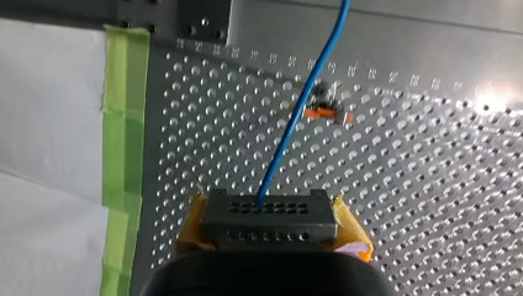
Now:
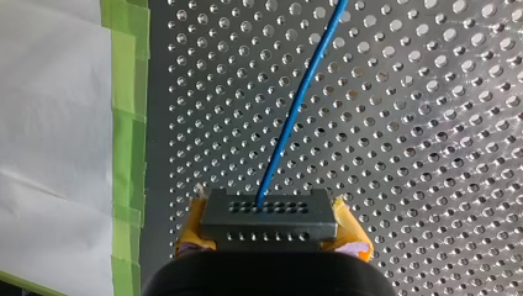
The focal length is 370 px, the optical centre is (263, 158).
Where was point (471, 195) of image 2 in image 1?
out of view
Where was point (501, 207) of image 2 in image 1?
out of view
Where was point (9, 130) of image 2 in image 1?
[3, 275]
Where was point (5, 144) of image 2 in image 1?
out of view
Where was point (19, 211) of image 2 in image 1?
out of view
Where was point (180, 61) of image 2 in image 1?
[163, 233]
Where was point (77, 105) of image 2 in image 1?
[71, 261]
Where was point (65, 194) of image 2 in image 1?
out of view
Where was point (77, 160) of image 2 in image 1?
out of view
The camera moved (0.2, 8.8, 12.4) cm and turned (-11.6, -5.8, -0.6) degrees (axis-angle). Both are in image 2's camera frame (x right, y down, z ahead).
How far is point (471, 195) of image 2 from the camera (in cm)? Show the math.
Match in image 1: out of view, so can't triangulate
Depth by eye ≈ 33.1 cm
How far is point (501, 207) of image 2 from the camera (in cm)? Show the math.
Match in image 1: out of view, so can't triangulate
Depth by eye ≈ 32.9 cm
